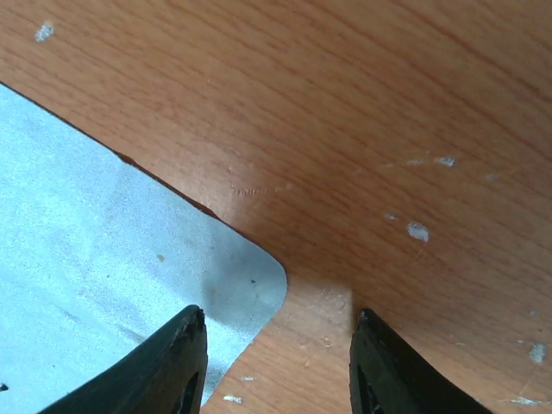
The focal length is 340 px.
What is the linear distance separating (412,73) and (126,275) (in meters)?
0.10

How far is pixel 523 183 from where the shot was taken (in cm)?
7.5

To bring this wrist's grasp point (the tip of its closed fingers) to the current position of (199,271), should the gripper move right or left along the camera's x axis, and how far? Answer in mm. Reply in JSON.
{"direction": "left", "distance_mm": 23}

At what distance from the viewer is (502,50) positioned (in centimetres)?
6.7

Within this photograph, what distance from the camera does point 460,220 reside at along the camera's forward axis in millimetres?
81

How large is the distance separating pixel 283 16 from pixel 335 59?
0.01 m

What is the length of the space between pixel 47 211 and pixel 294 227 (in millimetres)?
74

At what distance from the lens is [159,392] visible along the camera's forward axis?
63 millimetres

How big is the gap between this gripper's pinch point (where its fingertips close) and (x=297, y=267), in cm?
1.6

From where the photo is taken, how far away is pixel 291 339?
101 millimetres

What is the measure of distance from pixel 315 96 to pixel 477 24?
35 millimetres

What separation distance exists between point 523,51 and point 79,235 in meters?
0.12

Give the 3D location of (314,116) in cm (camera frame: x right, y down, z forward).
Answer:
(0.9, -2.1, 7.8)

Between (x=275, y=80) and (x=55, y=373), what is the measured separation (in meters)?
0.13

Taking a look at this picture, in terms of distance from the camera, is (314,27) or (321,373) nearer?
(314,27)

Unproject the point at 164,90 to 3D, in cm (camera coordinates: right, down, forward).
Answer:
(-2.7, -2.8, 8.1)

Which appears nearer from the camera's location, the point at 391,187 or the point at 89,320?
the point at 391,187

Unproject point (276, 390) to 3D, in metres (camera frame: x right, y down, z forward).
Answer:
(0.000, 0.060, 0.110)

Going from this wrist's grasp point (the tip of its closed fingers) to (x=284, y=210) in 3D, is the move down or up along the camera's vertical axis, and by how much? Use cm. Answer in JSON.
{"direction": "up", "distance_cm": 3.1}

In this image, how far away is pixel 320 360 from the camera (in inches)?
4.03

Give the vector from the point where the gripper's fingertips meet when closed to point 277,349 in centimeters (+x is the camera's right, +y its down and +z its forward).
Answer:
(-0.1, 1.2, 0.8)

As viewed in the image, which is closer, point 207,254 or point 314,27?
point 314,27

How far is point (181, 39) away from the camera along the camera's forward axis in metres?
0.08

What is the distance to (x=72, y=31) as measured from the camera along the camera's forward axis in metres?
0.08

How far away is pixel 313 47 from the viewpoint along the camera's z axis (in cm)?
7.3
